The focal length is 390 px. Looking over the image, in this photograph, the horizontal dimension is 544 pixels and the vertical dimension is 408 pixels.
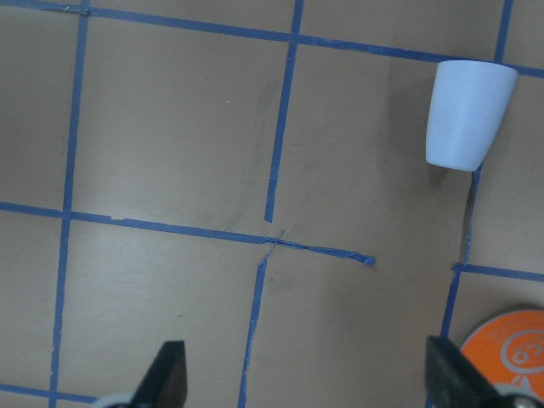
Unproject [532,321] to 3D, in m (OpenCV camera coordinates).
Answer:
(0.291, 0.130, 0.440)

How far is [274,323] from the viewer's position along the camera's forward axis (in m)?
0.488

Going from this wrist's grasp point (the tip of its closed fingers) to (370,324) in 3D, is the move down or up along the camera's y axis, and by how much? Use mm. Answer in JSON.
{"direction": "down", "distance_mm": 89}

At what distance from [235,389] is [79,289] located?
0.232 meters

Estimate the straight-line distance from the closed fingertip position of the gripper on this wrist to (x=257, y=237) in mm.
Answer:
318

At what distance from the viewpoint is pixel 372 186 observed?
1.534 feet

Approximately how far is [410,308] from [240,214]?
237mm

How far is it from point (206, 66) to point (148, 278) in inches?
10.31

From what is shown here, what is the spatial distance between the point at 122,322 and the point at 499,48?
21.77 inches

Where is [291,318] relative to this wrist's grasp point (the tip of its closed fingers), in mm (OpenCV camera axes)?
(10, 82, 327)

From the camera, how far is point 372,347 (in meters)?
0.490

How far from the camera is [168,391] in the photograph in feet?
0.405

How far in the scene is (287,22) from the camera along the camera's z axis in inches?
17.58

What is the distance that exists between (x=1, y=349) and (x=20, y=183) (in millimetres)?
215

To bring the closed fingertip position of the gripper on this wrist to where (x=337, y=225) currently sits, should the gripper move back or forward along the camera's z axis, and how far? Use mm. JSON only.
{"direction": "forward", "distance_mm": 313}

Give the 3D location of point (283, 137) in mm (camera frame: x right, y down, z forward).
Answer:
(12, -80, 462)

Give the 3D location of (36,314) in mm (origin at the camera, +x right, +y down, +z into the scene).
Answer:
(-296, 136, 491)

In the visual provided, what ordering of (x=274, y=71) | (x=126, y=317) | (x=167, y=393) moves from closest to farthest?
(x=167, y=393) < (x=274, y=71) < (x=126, y=317)

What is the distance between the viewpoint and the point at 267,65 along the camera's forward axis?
453mm

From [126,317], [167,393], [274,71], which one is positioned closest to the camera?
[167,393]

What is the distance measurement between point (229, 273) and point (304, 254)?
0.095m

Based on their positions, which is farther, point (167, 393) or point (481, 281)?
point (481, 281)

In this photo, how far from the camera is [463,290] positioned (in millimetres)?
480

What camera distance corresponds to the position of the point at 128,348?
1.621 feet

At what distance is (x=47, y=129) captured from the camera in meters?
0.465

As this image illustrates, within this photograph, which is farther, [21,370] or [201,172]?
[21,370]

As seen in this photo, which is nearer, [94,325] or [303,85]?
[303,85]
